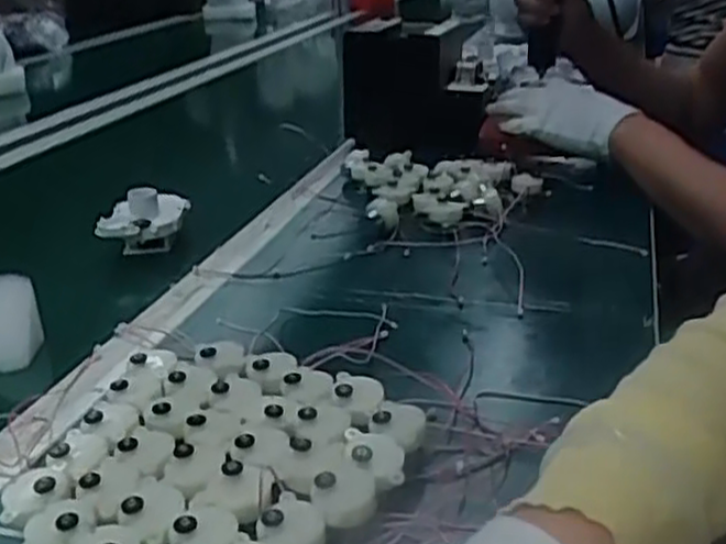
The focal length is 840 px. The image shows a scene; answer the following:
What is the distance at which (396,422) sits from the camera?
462 millimetres

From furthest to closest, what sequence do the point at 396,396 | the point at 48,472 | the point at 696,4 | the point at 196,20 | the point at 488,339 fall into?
the point at 696,4 > the point at 196,20 > the point at 488,339 > the point at 396,396 > the point at 48,472

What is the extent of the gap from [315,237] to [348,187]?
0.120 metres

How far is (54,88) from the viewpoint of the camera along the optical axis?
1.746 m

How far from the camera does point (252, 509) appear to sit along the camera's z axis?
0.406m

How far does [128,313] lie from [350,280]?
26.1 centimetres

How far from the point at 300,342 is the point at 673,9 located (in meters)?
1.706

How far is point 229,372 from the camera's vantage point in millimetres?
520

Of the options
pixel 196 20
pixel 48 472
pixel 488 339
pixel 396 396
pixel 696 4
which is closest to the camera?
pixel 48 472

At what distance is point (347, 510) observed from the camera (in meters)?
0.404

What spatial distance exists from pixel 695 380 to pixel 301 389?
0.744ft

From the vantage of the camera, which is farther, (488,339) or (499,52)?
(499,52)

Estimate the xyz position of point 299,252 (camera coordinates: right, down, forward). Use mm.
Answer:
(-57, -18, 754)

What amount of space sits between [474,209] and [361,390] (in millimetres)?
330

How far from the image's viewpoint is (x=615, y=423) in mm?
341

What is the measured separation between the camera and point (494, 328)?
1.996 feet

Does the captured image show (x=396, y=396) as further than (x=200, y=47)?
No

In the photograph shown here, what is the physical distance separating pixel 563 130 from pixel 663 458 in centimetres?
61.7

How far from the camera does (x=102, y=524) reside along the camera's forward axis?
1.316 feet

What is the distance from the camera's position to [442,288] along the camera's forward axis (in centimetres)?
67.2

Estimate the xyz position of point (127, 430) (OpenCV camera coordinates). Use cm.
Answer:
(-13.1, 8.8, 46.9)

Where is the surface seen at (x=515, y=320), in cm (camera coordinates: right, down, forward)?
(11.2, 3.6, 62.1)
